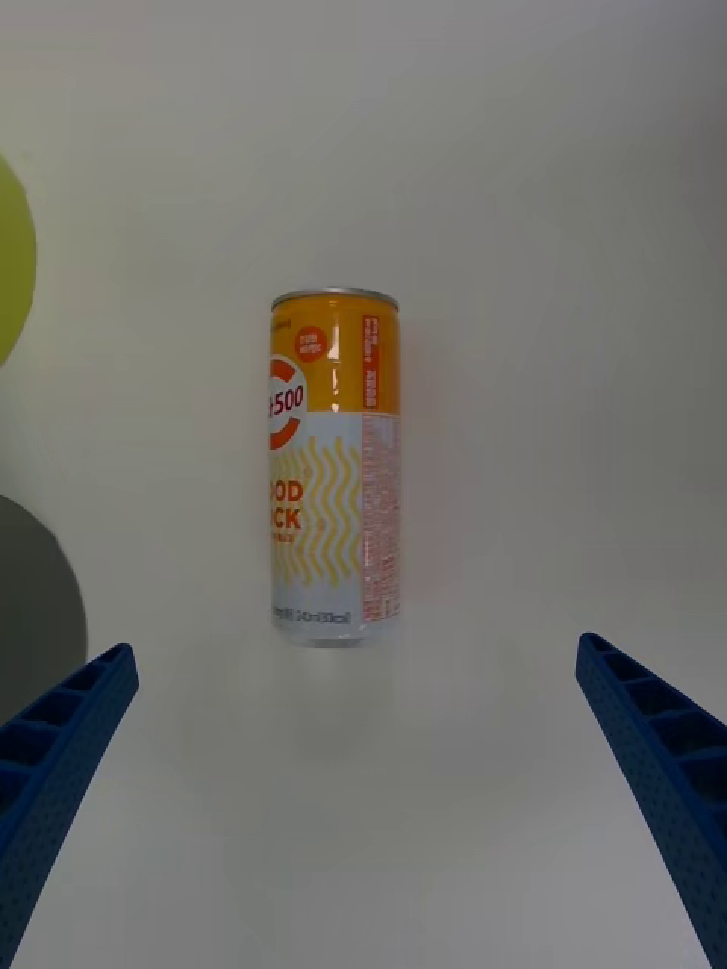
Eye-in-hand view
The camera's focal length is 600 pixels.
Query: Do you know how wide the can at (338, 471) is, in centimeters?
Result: Roughly 5.1 cm.
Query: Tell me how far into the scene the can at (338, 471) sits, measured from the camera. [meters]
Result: Roughly 0.218 m.
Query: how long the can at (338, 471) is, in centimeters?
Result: Roughly 13.2 cm.
